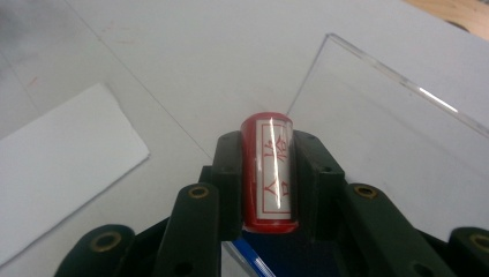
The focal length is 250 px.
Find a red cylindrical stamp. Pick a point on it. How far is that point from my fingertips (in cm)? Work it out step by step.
Where the fingertips would meet: at (263, 152), depth ≈ 11.2 cm
Red cylindrical stamp: at (266, 132), depth ≈ 9.2 cm
Forward = object depth - fingertip depth = 9.2 - 11.2 = -2.0 cm
Right of the fingertips ≈ 0.0 cm
Down from the fingertips ≈ -0.9 cm
Straight-line distance = sqrt(forward^2 + right^2 + down^2) = sqrt((-2.0)^2 + 0.0^2 + (-0.9)^2) = 2.2 cm
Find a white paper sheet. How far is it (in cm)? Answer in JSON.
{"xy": [74, 151], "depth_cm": 21.5}
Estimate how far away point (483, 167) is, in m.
0.198
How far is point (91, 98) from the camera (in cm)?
24.3
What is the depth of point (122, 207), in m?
0.193
